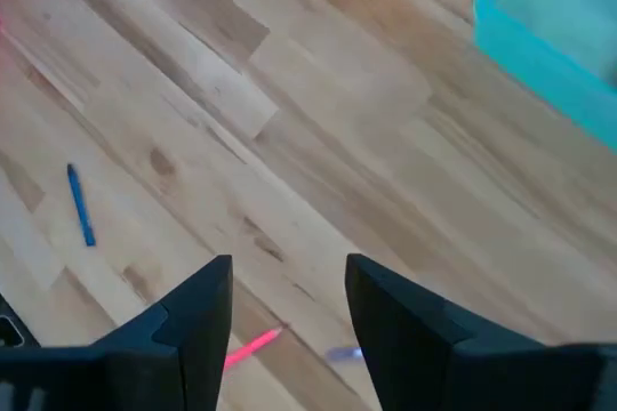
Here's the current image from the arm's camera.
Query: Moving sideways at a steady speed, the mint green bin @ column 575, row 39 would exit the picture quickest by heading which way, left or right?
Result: right
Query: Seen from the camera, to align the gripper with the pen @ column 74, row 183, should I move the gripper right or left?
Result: left
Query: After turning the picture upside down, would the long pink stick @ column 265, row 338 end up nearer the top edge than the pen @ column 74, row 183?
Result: yes
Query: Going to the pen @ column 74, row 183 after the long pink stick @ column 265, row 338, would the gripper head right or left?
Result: left
